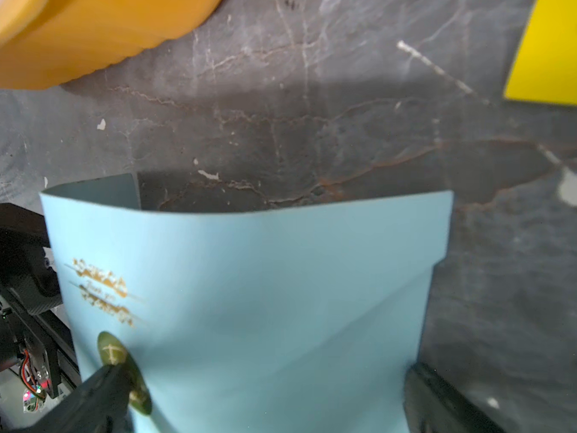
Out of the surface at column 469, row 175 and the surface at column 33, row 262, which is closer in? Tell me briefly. Looks like the surface at column 469, row 175.
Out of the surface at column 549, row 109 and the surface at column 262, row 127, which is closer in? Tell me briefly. Looks like the surface at column 549, row 109.
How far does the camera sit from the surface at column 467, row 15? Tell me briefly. The surface at column 467, row 15 sits about 7.8 cm away.
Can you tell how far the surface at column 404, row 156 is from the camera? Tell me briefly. Somewhere near 9.1 cm.
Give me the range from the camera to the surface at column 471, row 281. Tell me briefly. Around 8.8 cm.
